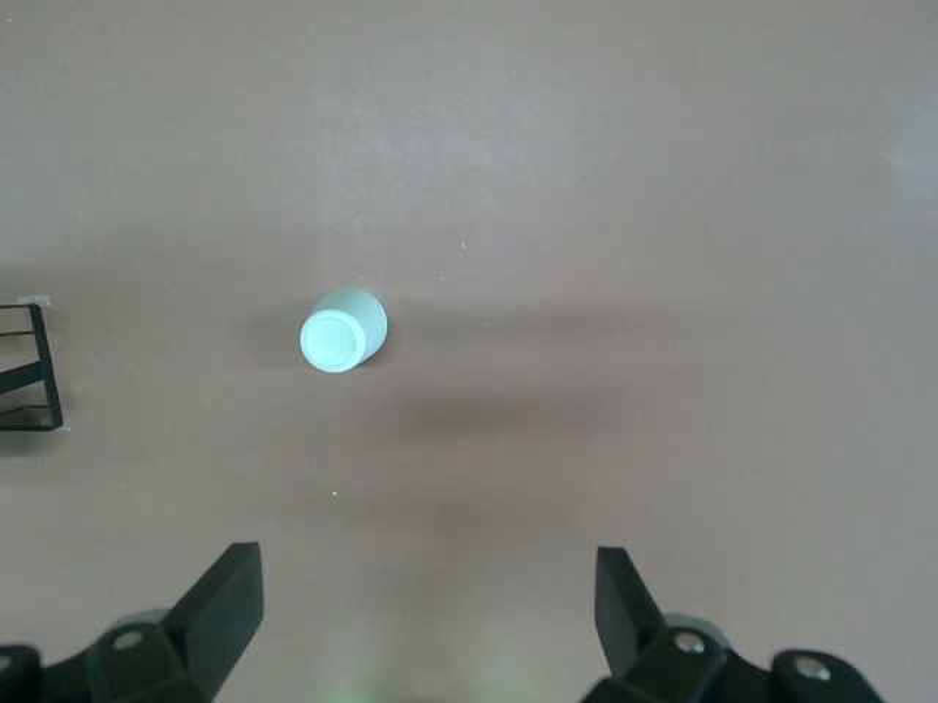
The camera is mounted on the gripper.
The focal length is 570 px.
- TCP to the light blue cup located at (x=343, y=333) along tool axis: 32.6 cm.
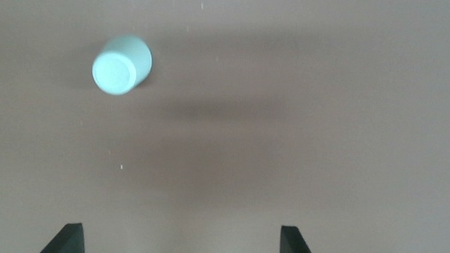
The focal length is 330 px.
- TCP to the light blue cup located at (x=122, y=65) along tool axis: 26.7 cm.
